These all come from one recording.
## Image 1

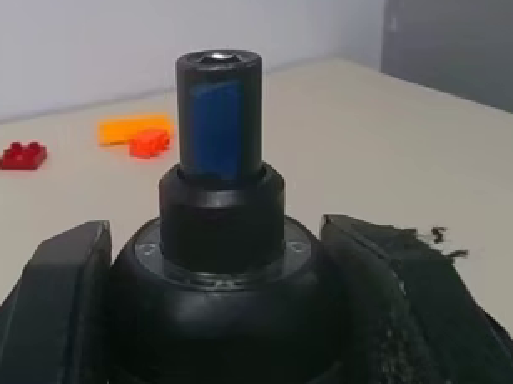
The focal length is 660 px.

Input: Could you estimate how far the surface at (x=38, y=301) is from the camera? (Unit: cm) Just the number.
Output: 7
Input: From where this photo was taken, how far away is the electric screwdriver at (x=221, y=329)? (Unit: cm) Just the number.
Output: 8
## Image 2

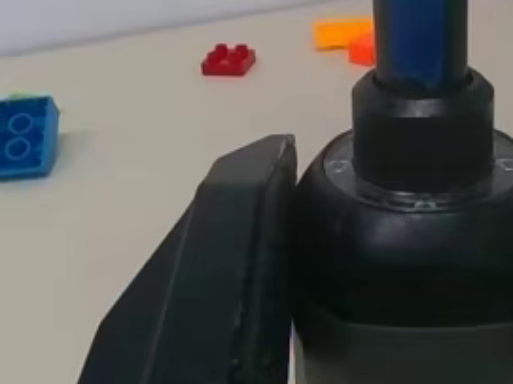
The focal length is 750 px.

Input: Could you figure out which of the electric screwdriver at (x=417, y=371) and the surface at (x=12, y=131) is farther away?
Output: surface at (x=12, y=131)
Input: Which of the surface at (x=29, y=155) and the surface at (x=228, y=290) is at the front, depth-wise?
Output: surface at (x=228, y=290)
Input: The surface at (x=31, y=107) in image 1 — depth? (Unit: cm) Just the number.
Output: 62
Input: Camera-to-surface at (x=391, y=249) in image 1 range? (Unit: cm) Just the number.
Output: 8
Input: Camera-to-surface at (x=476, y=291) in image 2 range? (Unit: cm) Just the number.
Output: 8
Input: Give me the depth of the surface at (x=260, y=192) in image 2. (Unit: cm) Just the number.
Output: 8
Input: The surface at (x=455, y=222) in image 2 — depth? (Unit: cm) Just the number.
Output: 8
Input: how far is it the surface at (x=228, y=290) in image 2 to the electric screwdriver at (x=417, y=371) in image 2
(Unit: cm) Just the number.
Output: 3
